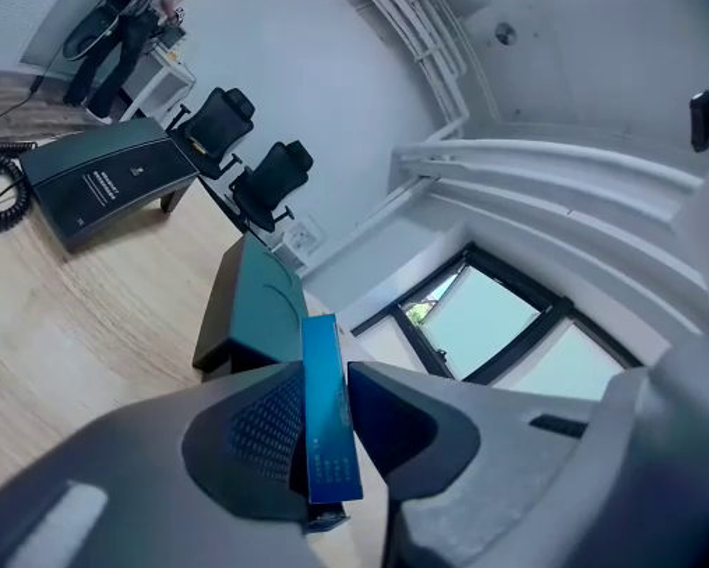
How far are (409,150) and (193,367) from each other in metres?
2.410

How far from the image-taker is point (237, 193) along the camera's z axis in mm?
1498

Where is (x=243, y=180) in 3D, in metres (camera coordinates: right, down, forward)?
(-1.051, -0.982, 1.689)

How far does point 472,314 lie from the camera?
1631 millimetres

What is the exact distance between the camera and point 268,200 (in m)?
1.953

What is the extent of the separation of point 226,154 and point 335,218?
1.416 metres

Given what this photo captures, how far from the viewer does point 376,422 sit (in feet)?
0.284

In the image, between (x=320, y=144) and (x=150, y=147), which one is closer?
(x=150, y=147)

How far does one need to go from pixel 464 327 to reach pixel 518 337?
0.524 m

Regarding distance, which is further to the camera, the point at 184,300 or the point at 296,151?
the point at 296,151

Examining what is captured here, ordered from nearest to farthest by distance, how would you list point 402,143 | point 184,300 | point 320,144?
1. point 184,300
2. point 320,144
3. point 402,143

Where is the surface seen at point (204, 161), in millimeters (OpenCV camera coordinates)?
(-1206, -986, 1275)

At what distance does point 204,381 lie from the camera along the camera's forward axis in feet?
0.596

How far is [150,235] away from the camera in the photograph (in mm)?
203

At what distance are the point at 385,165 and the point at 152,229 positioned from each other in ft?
8.316

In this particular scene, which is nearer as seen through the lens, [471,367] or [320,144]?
[471,367]

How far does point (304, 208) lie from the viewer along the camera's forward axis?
2.248 metres

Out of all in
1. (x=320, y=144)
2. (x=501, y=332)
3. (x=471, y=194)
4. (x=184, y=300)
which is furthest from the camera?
(x=320, y=144)

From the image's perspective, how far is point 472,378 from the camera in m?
1.127

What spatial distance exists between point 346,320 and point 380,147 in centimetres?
194.2

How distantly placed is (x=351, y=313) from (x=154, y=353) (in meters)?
1.657

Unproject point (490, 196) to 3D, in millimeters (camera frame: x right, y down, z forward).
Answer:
(1089, -662, 1446)

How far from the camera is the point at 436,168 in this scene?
1.755 m
